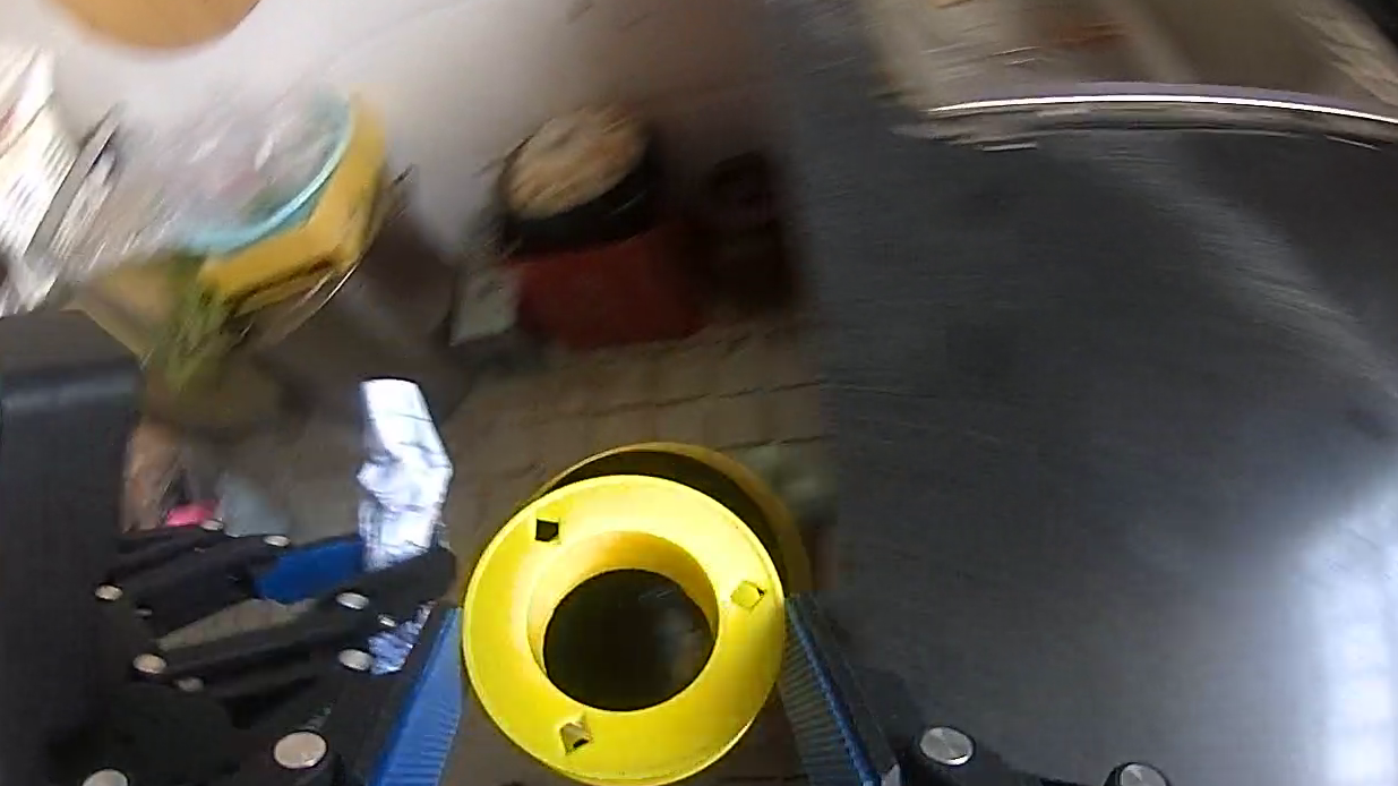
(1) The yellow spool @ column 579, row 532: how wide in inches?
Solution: Approximately 2.2 inches.
